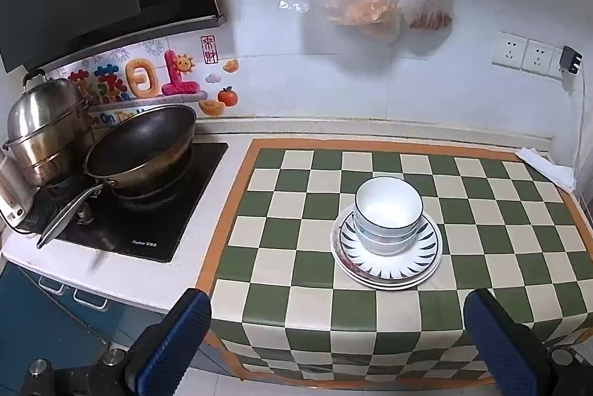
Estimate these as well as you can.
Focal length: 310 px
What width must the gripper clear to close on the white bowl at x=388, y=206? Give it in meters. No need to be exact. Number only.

0.12

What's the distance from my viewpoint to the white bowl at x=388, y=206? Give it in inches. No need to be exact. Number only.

21

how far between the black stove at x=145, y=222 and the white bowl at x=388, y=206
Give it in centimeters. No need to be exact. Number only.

56

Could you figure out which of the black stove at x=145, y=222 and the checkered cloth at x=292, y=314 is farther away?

black stove

